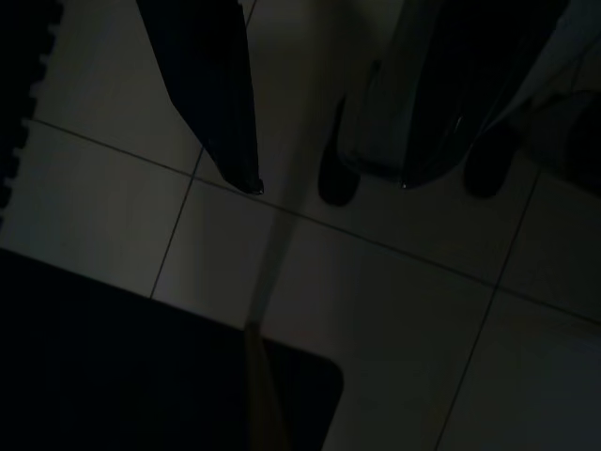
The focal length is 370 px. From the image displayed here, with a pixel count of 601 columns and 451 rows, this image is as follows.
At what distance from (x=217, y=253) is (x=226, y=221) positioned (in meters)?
0.06

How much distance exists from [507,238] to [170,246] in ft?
1.98

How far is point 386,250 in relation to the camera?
671mm

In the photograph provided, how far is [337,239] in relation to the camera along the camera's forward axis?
2.192 feet

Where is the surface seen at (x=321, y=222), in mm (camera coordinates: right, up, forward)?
(36, 14, 666)

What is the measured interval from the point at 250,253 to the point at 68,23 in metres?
0.51

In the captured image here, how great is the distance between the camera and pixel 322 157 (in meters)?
0.66

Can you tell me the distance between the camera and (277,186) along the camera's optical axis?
664 millimetres

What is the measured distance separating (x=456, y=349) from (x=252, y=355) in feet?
1.24

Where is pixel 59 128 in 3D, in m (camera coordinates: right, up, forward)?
(-0.423, 0.178, 0.650)

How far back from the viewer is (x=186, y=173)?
2.168 feet

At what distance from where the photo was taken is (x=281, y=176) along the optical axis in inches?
26.13

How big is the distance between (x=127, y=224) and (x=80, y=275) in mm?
122

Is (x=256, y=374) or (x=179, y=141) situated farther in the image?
(x=179, y=141)

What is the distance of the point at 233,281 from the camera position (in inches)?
26.23

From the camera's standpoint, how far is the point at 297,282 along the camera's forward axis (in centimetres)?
66.8

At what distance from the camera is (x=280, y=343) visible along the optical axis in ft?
2.20

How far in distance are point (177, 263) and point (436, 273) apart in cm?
46.4

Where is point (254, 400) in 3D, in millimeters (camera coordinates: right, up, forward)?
(-58, -212, 462)

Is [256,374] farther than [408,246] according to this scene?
No
